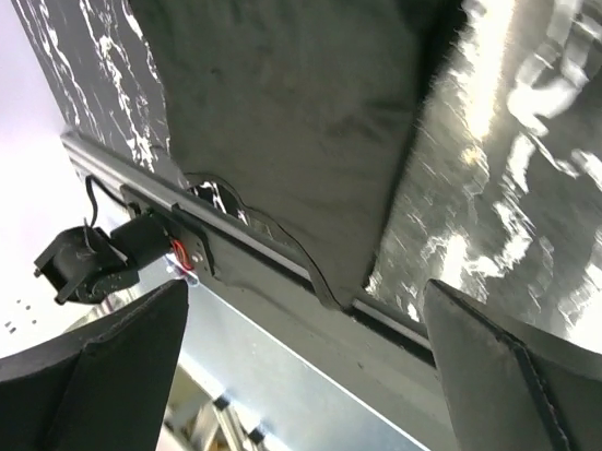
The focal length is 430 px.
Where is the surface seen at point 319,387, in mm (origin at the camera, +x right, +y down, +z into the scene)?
(22, 191, 502)

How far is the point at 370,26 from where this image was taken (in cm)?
22.5

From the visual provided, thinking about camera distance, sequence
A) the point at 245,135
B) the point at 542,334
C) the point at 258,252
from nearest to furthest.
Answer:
the point at 542,334
the point at 245,135
the point at 258,252

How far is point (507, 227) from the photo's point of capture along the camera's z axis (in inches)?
8.99

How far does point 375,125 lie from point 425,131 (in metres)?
0.034

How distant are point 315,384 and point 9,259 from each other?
1.981ft

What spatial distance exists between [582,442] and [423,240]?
218mm

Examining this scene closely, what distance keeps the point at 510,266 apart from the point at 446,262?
4.2 cm

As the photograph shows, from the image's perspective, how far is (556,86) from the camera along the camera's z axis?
0.178 metres

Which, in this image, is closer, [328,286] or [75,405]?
[75,405]

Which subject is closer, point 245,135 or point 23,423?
point 23,423

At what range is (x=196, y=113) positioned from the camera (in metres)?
0.390

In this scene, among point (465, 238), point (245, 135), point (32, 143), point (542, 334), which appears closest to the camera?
point (542, 334)

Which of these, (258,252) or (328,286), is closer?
(328,286)

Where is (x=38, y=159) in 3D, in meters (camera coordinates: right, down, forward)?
(-0.447, -0.112, 0.733)

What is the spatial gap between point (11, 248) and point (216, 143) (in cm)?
57.8

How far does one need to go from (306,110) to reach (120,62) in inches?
10.19

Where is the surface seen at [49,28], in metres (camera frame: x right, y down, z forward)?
(-0.308, -0.241, 0.529)

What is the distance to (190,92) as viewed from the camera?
38.0 cm

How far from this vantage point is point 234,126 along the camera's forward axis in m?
0.359

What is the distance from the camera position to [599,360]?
7.6 centimetres

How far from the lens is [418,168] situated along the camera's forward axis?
0.821 feet

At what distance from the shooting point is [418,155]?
0.246 m
